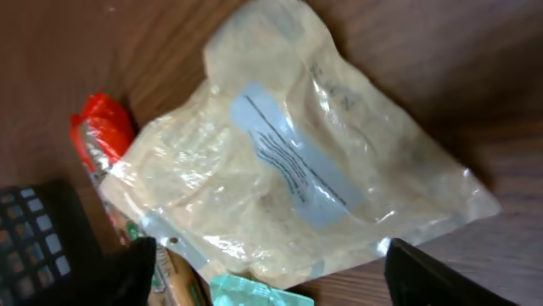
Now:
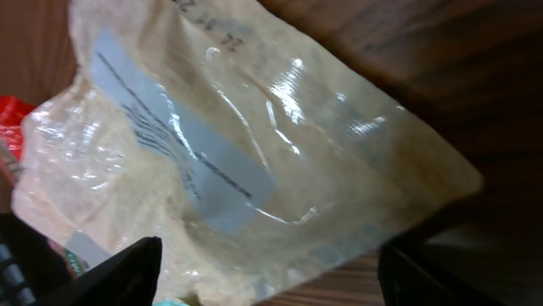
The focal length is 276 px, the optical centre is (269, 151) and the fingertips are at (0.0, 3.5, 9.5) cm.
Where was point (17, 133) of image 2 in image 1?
[104, 124]
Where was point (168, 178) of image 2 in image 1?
[268, 183]
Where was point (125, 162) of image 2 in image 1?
[227, 166]
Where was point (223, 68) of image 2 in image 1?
[340, 120]
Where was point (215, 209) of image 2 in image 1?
[314, 209]
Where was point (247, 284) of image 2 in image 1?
[305, 265]
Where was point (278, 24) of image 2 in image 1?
[380, 96]
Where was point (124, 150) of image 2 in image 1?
[233, 158]
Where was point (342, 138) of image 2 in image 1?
[414, 173]
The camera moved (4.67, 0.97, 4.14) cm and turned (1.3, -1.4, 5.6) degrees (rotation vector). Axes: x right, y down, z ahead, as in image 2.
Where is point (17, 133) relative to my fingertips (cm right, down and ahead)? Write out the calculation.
Same point in image 1: (104, 124)
Lens distortion: small
Without the rotation = (104, 124) rotated by (-1.3, 1.4, -5.6) degrees = (112, 146)
Parallax in x = 112 - 17 = 95 px
Pixels from centre = 112 - 269 = -157 px
Depth = (focal length * move right - pixels from centre * move ahead) / parallax = (276 * 4.67 - (-157) * 4.14) / 95 = (1288.92 - (-649.98)) / 95 = 1938.9 / 95 = 20.4 cm
Right of the camera ≈ -18.8 cm
Down from the camera ≈ -1.4 cm
Offset = (right, down, depth) - fingertips = (-18.8, -1.4, 20.4) - (0.0, 3.5, 9.5) = (-18.8, -4.9, 10.9) cm
Would the fingertips close on that exact spot? no
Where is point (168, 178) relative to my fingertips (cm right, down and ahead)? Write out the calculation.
Same point in image 1: (268, 183)
Lens distortion: small
Without the rotation = (268, 183) rotated by (-1.3, 1.4, -5.6) degrees = (278, 189)
Parallax in x = 278 - 168 = 110 px
Pixels from centre = 278 - 269 = 9 px
Depth = (focal length * move right - pixels from centre * move ahead) / parallax = (276 * 4.67 - 9 * 4.14) / 110 = (1288.92 - 37.26) / 110 = 1251.66 / 110 = 11.4 cm
Right of the camera = (x - centre x) * depth / focal length = (168 - 269) * 11.4 / 276 = -4.2 cm
Down from the camera = (y - centre y) * depth / focal length = (178 - 151) * 11.4 / 276 = 1.1 cm
Offset = (right, down, depth) - fingertips = (-4.2, 1.1, 11.4) - (0.0, 3.5, 9.5) = (-4.2, -2.4, 1.9) cm
Would the fingertips close on that exact spot? no
